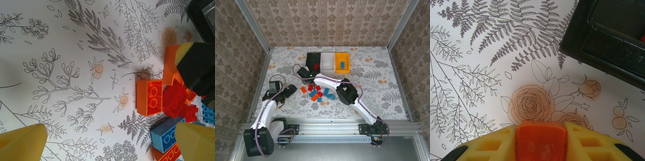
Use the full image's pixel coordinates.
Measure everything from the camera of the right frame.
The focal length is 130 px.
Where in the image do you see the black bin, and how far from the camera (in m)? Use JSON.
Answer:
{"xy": [608, 37], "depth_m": 0.086}

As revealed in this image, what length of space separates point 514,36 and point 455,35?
6.1cm

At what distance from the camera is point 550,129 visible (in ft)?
0.269

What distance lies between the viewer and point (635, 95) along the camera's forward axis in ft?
0.392

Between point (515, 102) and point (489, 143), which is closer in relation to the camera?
point (489, 143)

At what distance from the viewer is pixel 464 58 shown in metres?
0.128

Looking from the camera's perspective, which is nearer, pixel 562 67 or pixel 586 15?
pixel 586 15

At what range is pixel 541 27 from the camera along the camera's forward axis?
133 mm

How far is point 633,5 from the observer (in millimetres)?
132

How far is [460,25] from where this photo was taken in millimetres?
135

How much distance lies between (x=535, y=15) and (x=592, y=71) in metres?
0.081

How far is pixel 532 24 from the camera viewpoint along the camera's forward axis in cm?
13.3

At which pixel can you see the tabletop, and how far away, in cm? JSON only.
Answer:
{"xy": [480, 84], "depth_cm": 12.4}

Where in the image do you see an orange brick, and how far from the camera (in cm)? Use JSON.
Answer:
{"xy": [541, 142], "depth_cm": 8.1}

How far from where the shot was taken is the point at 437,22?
0.135 meters

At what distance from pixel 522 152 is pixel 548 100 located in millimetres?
51

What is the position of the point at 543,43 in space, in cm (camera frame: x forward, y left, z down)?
(13.0, -0.5, -3.7)

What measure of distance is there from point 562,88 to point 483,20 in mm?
106

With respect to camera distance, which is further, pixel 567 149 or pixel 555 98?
pixel 555 98

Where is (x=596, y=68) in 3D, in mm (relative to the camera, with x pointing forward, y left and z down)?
(99, -44, -9)
